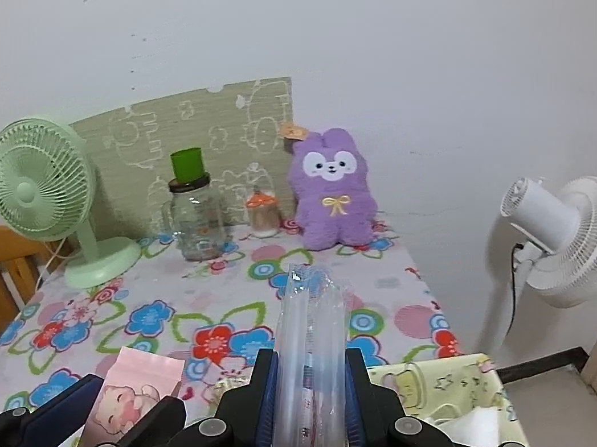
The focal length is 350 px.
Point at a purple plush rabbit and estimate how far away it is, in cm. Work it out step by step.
Position in the image: (327, 175)
Edges: (296, 194), (366, 183)
Size in pixels = sqrt((366 - 296)**2 + (194 - 183)**2) = 71 px
Physical size ~ 12.1 cm
Distance from the camera = focal length * physical size / size in pixels = 350 * 12.1 / 71 = 59.6 cm
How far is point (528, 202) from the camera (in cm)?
54.5
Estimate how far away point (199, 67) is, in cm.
54.7
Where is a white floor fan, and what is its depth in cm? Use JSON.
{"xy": [577, 229], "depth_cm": 53.1}
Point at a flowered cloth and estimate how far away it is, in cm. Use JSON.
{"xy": [207, 314], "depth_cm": 46.2}
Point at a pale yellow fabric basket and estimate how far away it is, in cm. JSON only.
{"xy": [438, 388], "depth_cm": 23.5}
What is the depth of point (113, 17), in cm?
46.3
